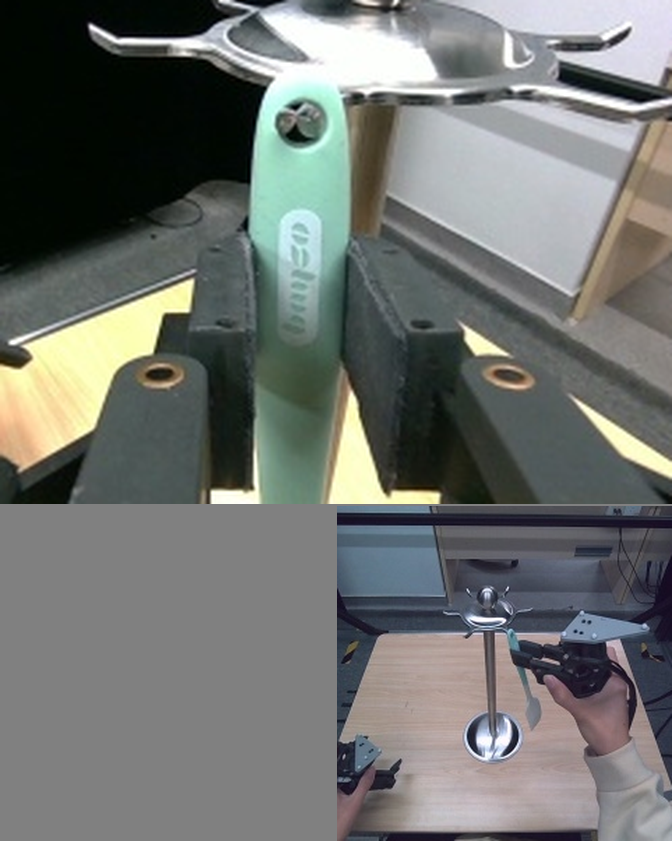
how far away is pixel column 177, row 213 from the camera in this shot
Its depth is about 73.6 inches.
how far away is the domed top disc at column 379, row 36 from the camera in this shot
Its depth is about 5.1 inches.
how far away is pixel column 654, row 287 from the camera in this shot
Its depth is about 73.1 inches.
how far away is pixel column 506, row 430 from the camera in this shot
Its depth is about 2.5 inches.
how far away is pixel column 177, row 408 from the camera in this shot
Its depth is about 2.5 inches.
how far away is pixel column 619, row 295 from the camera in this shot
Its depth is about 71.0 inches.
